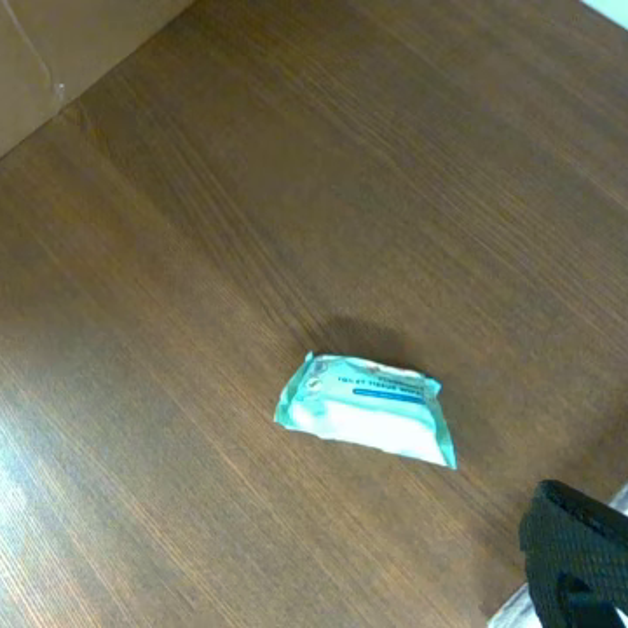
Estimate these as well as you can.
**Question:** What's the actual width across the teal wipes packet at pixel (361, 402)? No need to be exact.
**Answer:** Just about 6 cm.

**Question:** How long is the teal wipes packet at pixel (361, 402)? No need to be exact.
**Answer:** around 11 cm

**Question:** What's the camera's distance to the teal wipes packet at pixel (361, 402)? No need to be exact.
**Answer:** Its depth is about 39 cm.

